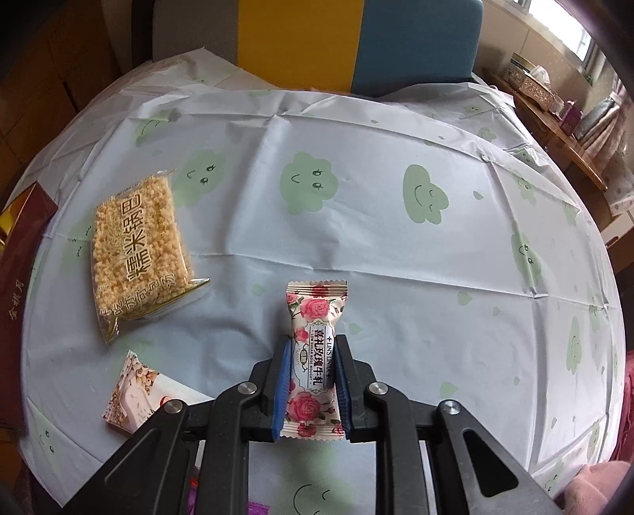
The range offset of the puffed-rice cake pack at [137, 245] beyond the pale snack packet at [137, 390] is 1.0 inches.
When the rose-print nougat bar at [315, 348] and point [359, 351] are compared by camera distance, the farther is point [359, 351].
Along the optical axis, the cloud-print tablecloth at [396, 257] is offset behind point [279, 407] by 3.2 inches.
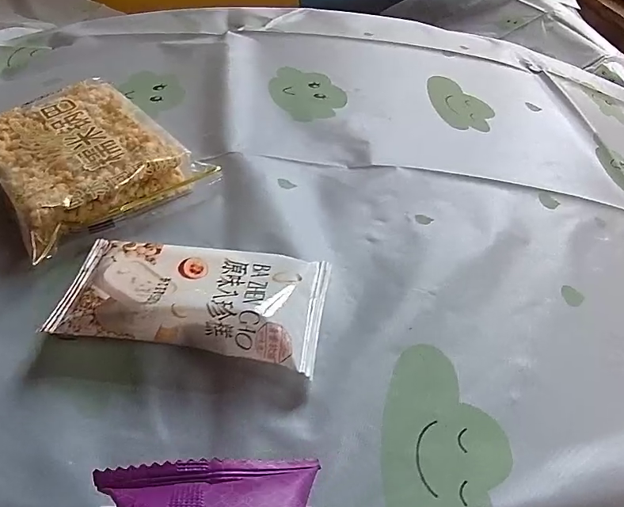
The range offset of the tablecloth at [453, 234] beyond point [146, 390] is 2.7 inches.
When point [433, 161] and the puffed-rice bar at [76, 155] are compared by camera distance, the farther is point [433, 161].
Along the optical axis, point [401, 14] is offset behind point [399, 244] by 23.4 inches.
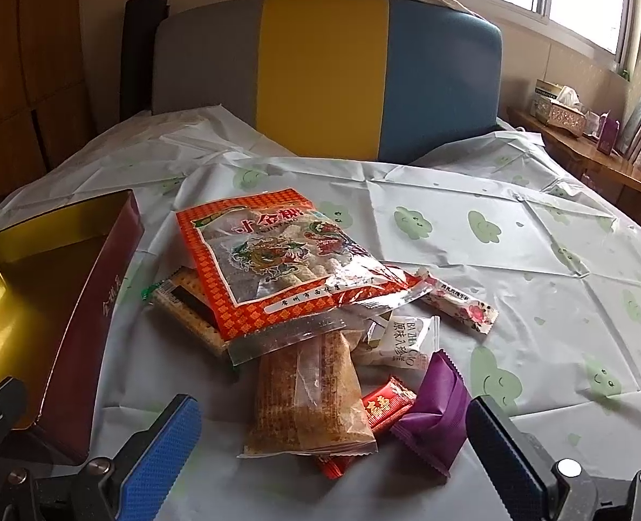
The range offset of the pink bar at [458, 303] beyond the purple packet at [434, 416] is 4.1 inches.
When the white packet at [402, 341] and the small red packet at [388, 403] are compared by camera distance, the farther is the white packet.
Along the optical axis, point [54, 279] is offset behind the big orange bag at [275, 257] by 1.9 inches.
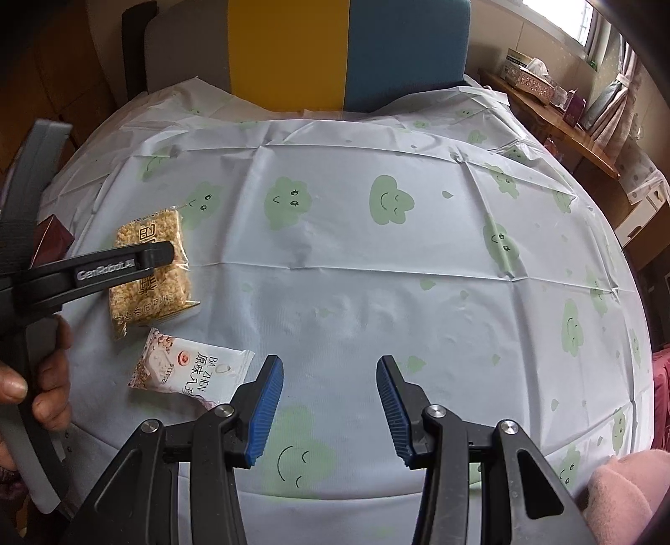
The range offset of point [216, 122] beyond point [258, 274] is 10.6 inches.
